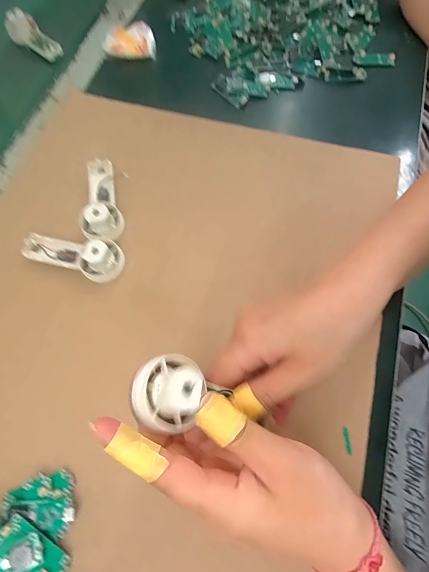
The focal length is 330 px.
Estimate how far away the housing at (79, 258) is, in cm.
31.1
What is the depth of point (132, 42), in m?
0.429
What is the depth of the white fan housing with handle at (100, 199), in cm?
33.0
